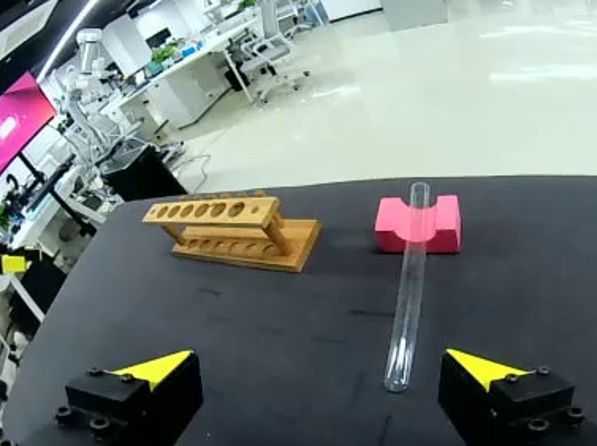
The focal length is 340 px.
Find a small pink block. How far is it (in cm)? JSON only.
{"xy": [439, 230], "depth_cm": 29.4}
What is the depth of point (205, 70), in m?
3.49
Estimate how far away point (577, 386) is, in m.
0.18
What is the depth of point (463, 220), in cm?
33.0
